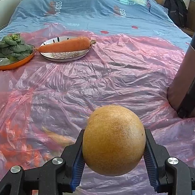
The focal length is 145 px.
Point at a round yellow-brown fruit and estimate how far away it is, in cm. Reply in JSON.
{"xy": [114, 140], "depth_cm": 8.0}
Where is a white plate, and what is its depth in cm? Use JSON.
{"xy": [66, 56], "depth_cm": 45.1}
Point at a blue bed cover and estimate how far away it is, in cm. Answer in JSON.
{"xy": [89, 5], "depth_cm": 97.4}
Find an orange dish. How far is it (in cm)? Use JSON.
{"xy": [12, 64], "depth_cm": 37.9}
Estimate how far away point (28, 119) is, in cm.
26.1
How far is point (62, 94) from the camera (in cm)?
33.1
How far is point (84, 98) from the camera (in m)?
0.332
